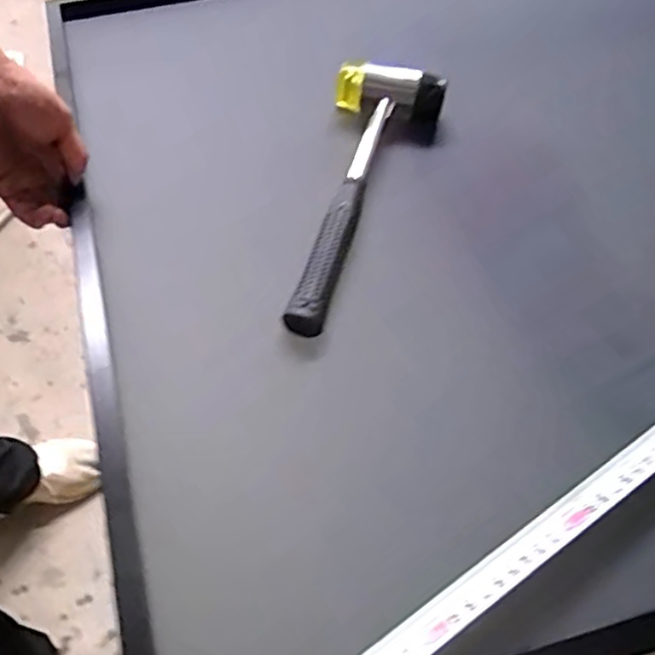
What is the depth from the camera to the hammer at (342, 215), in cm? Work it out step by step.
Edge pixels: (377, 63), (315, 337)
Real span parallel to the image plane: about 21.8 cm
Apparent span = sqrt((377 - 315)^2 + (337 - 63)^2) = 281 px
Focal length: about 640 px
Depth = focal length * real span / apparent span = 640 * 21.8 / 281 = 49.7 cm
